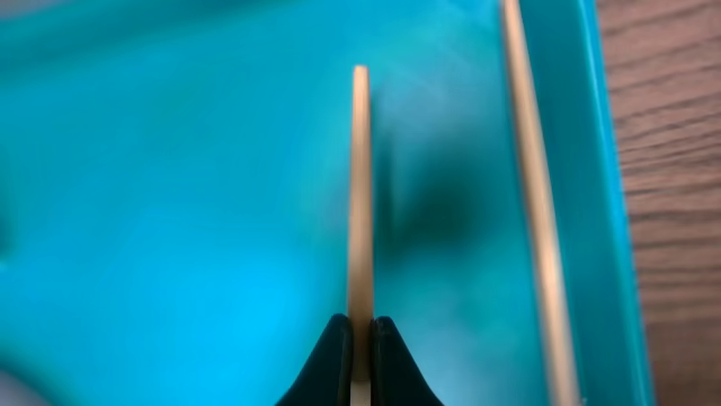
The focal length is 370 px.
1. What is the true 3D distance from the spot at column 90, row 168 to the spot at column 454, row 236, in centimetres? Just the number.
14.3
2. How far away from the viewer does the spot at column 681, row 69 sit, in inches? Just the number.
4.4
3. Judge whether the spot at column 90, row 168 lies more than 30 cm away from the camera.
nope
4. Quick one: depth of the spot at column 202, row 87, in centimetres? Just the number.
13.3
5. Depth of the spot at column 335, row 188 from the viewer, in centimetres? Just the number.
13.0
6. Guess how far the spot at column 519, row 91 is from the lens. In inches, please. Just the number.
4.5
